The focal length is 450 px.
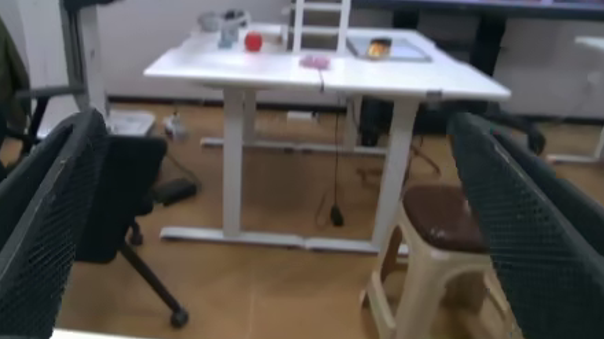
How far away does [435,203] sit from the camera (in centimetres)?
129.0

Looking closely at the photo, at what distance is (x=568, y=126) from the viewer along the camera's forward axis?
131.93 inches

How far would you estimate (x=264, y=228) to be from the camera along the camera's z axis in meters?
1.934

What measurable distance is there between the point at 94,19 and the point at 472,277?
1851 millimetres

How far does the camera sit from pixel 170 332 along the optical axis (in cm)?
138.1

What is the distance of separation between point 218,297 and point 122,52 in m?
2.235

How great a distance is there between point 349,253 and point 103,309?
3.087 feet

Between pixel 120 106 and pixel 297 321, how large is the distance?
239.3cm

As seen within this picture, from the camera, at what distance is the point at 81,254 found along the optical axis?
1.032 meters

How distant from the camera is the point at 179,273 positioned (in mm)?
1622

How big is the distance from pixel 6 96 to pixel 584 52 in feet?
12.000

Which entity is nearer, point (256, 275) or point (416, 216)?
point (416, 216)

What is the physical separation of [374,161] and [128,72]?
188.4 cm

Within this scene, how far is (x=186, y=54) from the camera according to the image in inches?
66.34

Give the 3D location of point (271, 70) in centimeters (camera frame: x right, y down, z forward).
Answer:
(-11.0, -34.4, 153.6)

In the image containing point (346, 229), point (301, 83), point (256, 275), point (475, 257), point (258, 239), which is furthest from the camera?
point (346, 229)

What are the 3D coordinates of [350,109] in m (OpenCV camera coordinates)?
(0.269, -0.346, 2.581)

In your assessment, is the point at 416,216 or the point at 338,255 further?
the point at 338,255

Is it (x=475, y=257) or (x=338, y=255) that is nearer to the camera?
(x=475, y=257)

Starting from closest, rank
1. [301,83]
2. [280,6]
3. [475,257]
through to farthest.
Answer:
[475,257] < [301,83] < [280,6]

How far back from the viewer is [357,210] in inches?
83.76

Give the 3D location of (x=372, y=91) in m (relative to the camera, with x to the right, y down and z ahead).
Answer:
(0.219, -0.249, 1.439)

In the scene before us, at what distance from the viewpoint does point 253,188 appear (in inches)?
87.48
